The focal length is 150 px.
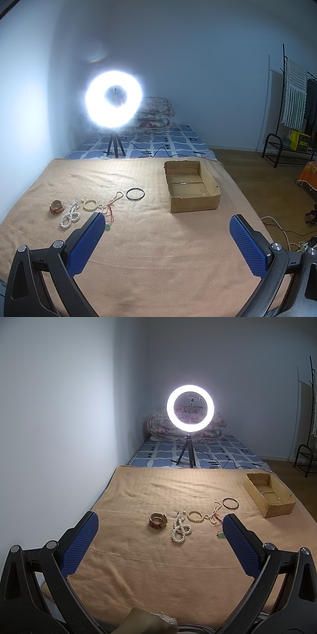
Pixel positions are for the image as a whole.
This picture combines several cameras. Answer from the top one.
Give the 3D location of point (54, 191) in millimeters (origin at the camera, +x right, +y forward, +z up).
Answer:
(-449, 524, -132)

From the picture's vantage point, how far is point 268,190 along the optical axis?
1.074m

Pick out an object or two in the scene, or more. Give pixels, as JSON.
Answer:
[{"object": "rack", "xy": [281, 97]}]

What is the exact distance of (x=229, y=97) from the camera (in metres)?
1.706

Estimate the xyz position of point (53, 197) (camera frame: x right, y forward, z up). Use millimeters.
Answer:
(-427, 488, -148)

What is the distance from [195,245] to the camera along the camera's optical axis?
0.339m

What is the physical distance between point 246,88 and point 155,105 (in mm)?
1364

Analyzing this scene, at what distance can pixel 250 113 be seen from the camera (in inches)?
70.20

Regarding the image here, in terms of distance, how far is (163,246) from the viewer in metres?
0.337

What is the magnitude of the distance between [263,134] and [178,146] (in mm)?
1713

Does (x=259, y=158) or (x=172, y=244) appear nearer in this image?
(x=172, y=244)

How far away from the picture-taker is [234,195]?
0.535 meters

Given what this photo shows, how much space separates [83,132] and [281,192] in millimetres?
1880

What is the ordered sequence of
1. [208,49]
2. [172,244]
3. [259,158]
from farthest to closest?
[259,158] > [208,49] > [172,244]

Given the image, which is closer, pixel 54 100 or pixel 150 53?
pixel 54 100

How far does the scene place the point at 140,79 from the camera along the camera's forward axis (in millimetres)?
1612

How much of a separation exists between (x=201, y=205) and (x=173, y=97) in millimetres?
1559

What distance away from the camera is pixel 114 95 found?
0.739m
